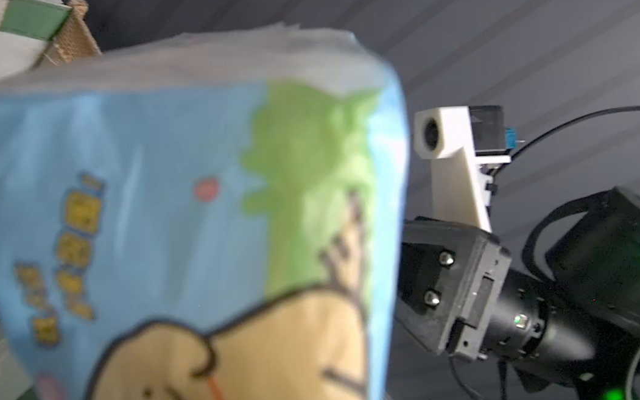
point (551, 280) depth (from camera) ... 0.31 metres
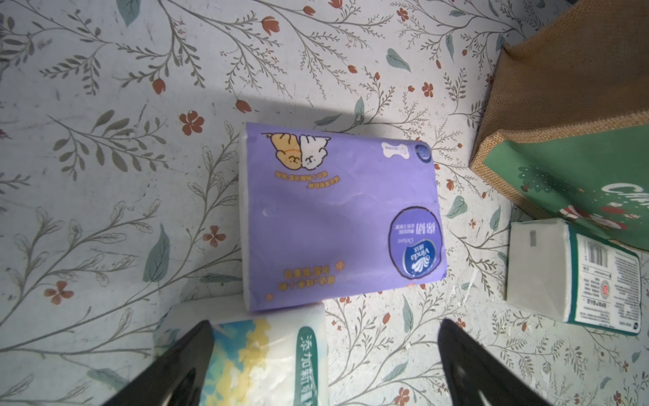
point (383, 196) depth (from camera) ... 0.15 metres
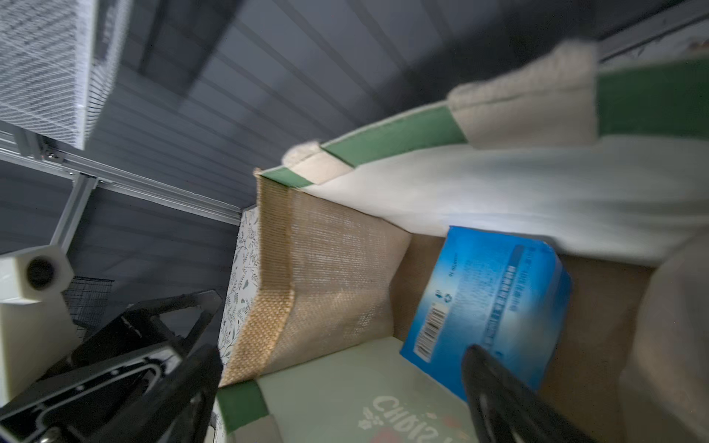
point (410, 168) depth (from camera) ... 0.14 metres
